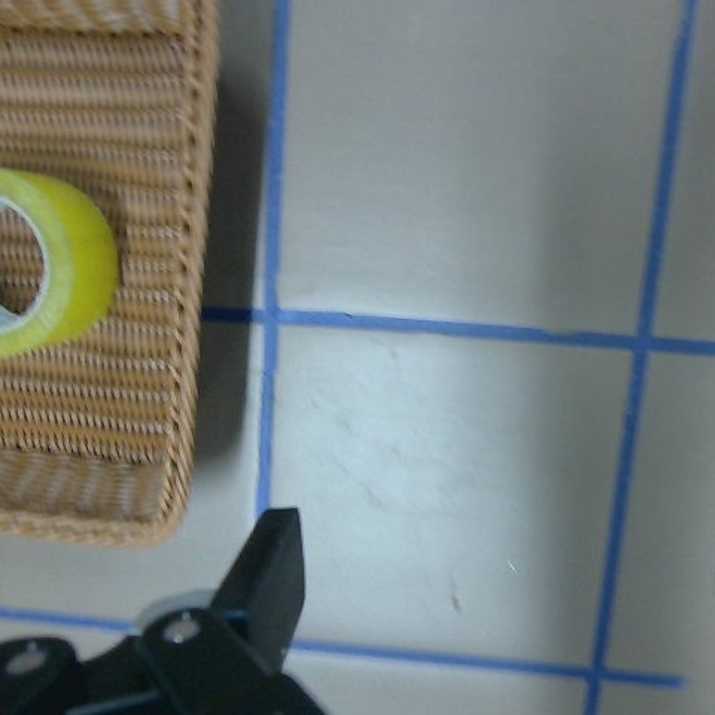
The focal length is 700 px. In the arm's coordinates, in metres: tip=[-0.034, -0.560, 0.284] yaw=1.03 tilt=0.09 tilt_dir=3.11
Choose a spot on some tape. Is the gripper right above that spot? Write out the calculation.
Tape: at (67, 224)
Spot straight below the gripper: (507, 356)
Error right in the picture ≈ -0.250 m
Error up in the picture ≈ 0.084 m
Picture right, in the arm's axes = (cos(yaw), sin(yaw)) = (cos(1.03), sin(1.03)) = (0.515, 0.857)
Picture up, in the arm's axes = (-sin(yaw), cos(yaw)) = (-0.857, 0.515)
Move = error right * picture right + error up * picture up = -0.250 * (0.515, 0.857) + 0.084 * (-0.857, 0.515) = (-0.201, -0.171) m
Goal = tip + move = (-0.034, -0.560) + (-0.201, -0.171) = (-0.235, -0.731) m
Length of the move = sqrt((-0.201)^2 + (-0.171)^2) = 0.264 m
Lined up (within 0.02 m)? 0.264 >= 0.02, so no
